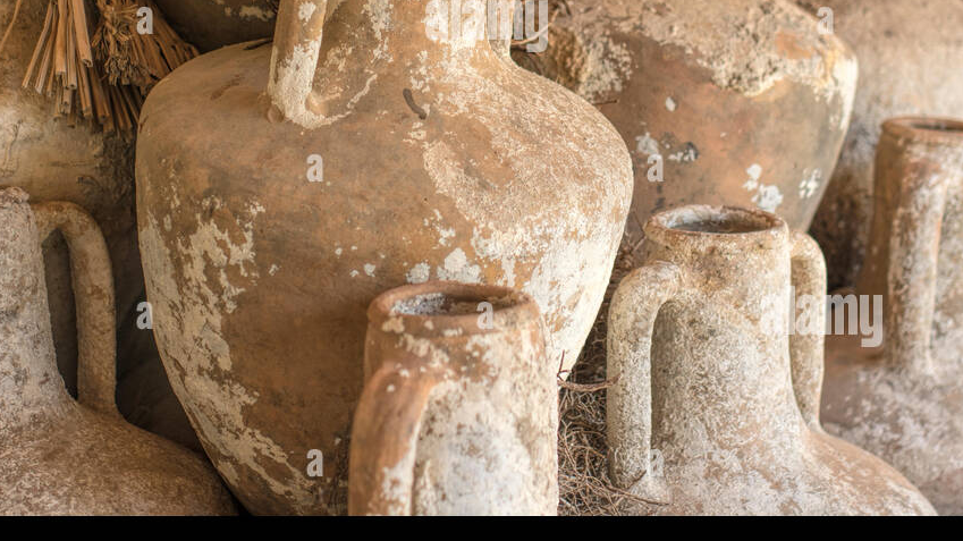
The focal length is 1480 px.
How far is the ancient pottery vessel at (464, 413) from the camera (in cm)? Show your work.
Opposite edges: (451, 282), (451, 516)
Physical span ~ 17.6 cm
Apparent span = 516 - 282 = 234 px
Depth = focal length * physical span / apparent span = 1480 * 17.6 / 234 = 111.3 cm
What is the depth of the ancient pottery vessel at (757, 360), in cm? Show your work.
Opposite edges: (615, 482), (911, 484)
Physical span ~ 28.3 cm
Apparent span = sqrt((911 - 615)**2 + (484 - 482)**2) = 296 px
Depth = focal length * physical span / apparent span = 1480 * 28.3 / 296 = 141.5 cm
